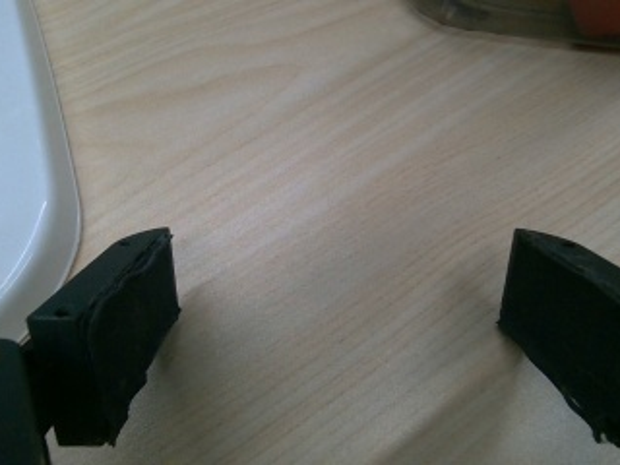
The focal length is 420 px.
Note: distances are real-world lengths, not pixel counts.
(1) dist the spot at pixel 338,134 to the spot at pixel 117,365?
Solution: 94 mm.
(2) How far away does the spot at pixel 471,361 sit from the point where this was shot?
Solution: 103 mm.
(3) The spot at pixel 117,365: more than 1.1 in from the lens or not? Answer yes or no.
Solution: Yes.
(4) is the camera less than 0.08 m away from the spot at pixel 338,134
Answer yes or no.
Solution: No.
